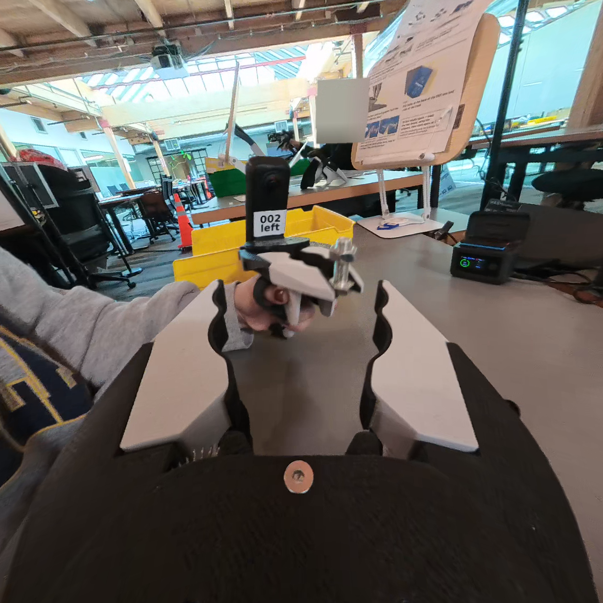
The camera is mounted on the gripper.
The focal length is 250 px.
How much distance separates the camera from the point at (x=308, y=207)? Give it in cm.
79.7 cm or so.

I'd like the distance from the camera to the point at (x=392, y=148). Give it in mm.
Somewhere near 627 mm.

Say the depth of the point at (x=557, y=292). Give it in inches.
The point at (x=557, y=292) sits about 13.0 in away.

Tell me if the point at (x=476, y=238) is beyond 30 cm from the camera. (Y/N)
Y

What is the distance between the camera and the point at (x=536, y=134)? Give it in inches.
71.8 in.

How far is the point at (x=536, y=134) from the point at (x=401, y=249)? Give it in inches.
Around 88.3 in.

